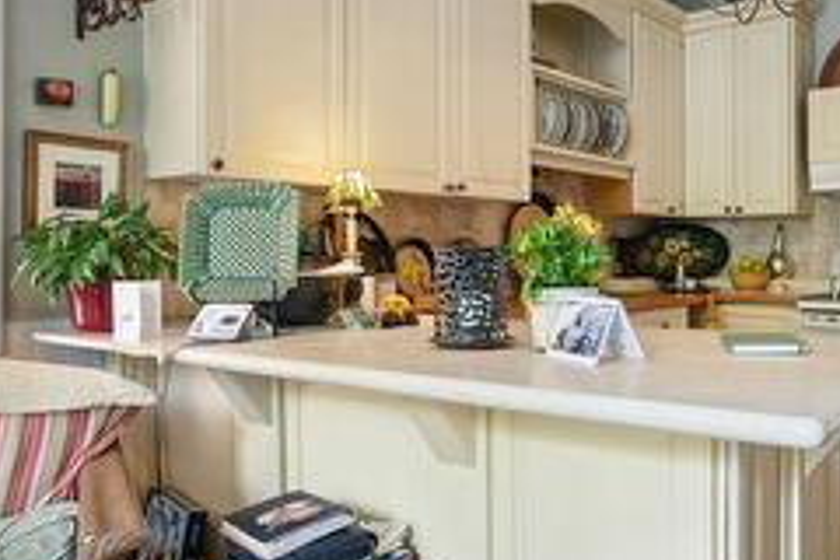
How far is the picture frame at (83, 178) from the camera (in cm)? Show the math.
Endpoints: (24, 178), (130, 178)
Real size: about 30.4 cm
Apparent size = 130 - 24 = 106 px
Focal length: about 800 px
Distance = focal length * real size / apparent size = 800 * 30.4 / 106 = 229.4 cm
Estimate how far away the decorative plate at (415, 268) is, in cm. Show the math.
Endpoints: (415, 237), (415, 305)
Real size: about 27.9 cm
Apparent size = 305 - 237 = 68 px
Distance = focal length * real size / apparent size = 800 * 27.9 / 68 = 328.2 cm
